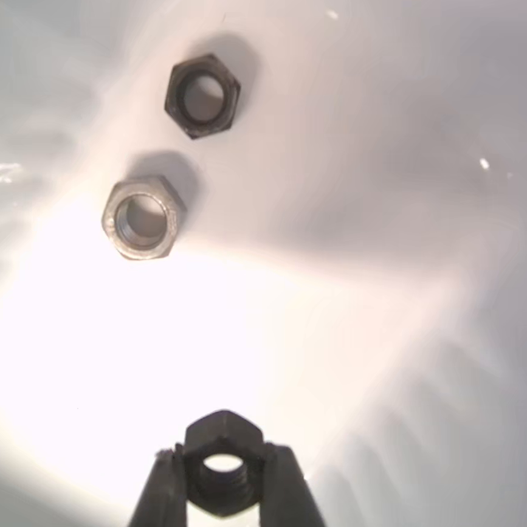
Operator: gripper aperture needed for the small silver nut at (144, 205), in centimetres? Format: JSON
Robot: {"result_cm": 2.5}
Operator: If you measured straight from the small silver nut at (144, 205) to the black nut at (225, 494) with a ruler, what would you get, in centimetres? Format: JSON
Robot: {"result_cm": 8.0}
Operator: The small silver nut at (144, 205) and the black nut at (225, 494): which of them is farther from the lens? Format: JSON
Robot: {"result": "small silver nut"}
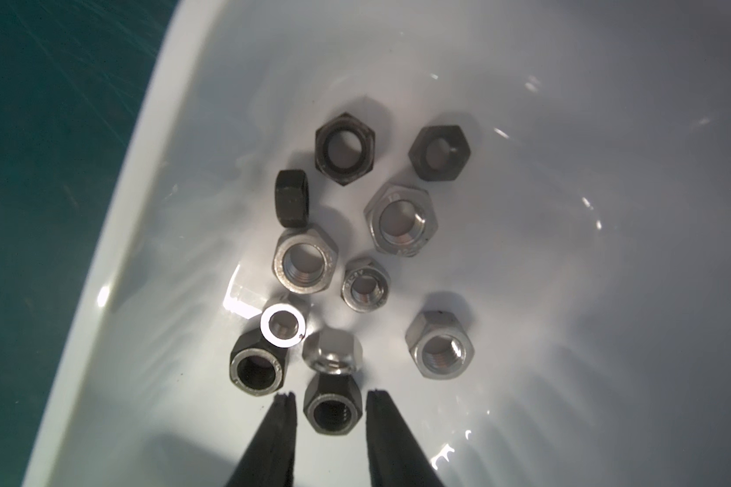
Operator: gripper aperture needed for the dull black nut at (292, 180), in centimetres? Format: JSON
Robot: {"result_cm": 1.2}
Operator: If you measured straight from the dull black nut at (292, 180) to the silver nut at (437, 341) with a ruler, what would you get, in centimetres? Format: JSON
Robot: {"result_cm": 8.8}
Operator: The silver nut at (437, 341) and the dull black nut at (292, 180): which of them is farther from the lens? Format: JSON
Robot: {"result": "silver nut"}
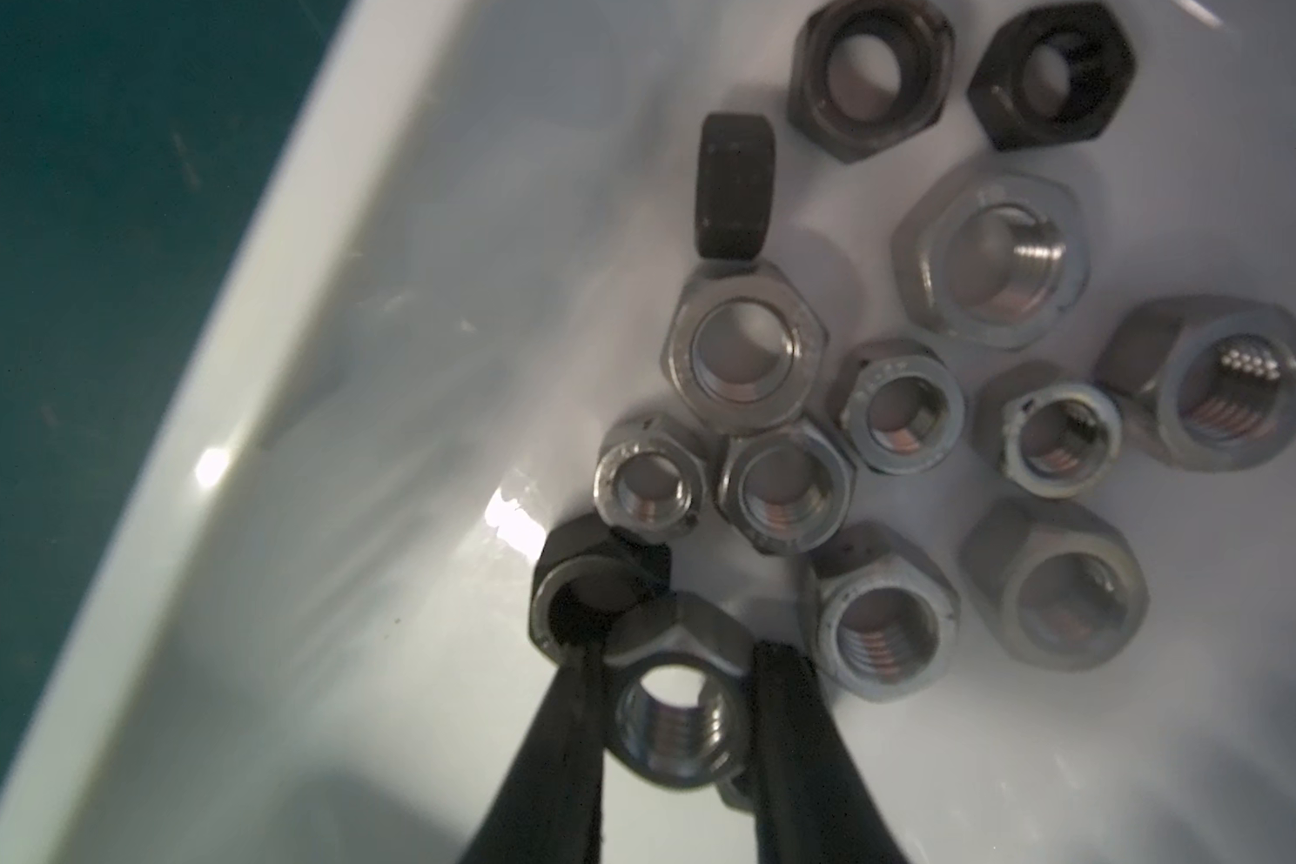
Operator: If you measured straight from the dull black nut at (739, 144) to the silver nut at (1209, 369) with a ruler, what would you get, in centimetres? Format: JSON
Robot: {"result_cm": 8.7}
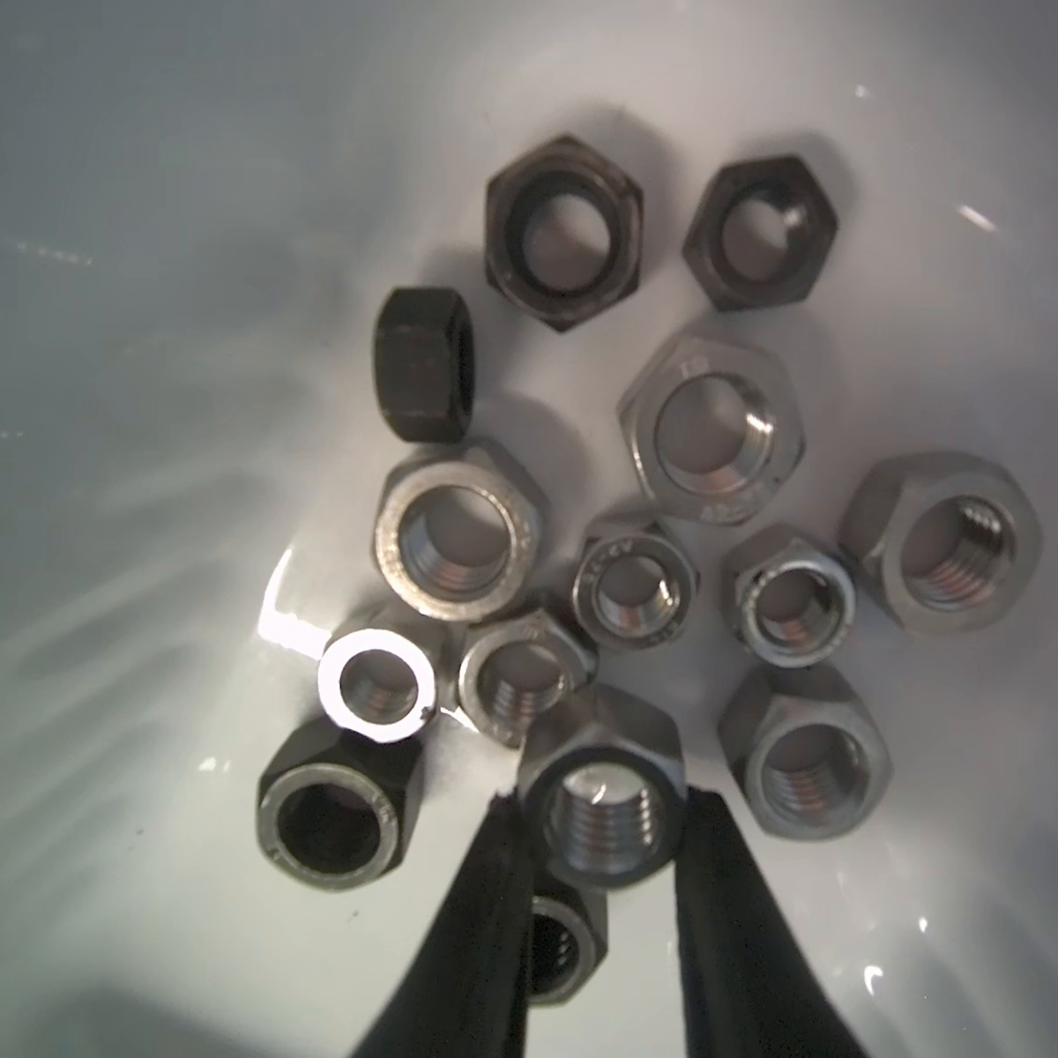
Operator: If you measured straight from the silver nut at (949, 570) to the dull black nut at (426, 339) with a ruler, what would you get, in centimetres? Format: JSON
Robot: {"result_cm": 8.9}
